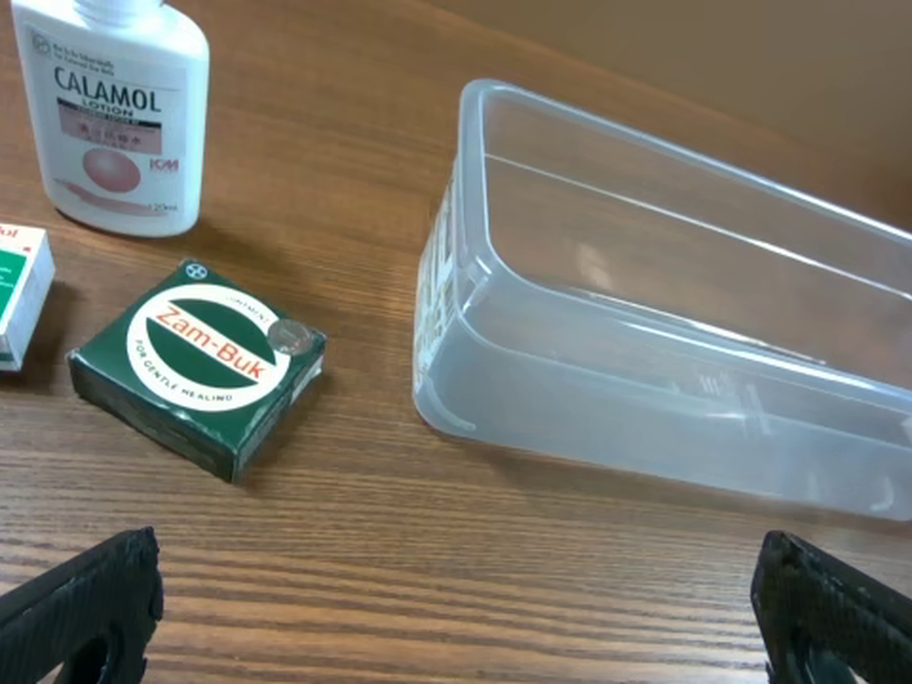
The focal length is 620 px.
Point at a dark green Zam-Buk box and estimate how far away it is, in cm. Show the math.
Location: (200, 367)
Edge pixels: (119, 317), (284, 413)
Span in pixels = √((284 - 119)² + (413 - 317)²) = 191 px
True span ≈ 6.6 cm
Distance = focal length · true span / span in pixels = 620 · 6.6 / 191 = 21.4 cm
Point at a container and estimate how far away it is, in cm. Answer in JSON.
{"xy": [778, 314], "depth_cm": 38.2}
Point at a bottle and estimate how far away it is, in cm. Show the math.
Location: (114, 54)
Edge pixels: (31, 118), (204, 118)
Span in pixels = 204 - 31 = 173 px
True span ≈ 6.2 cm
Distance = focal length · true span / span in pixels = 620 · 6.2 / 173 = 22.2 cm
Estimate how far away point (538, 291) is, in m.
0.189
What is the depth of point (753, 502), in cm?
30.9
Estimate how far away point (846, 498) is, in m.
0.313
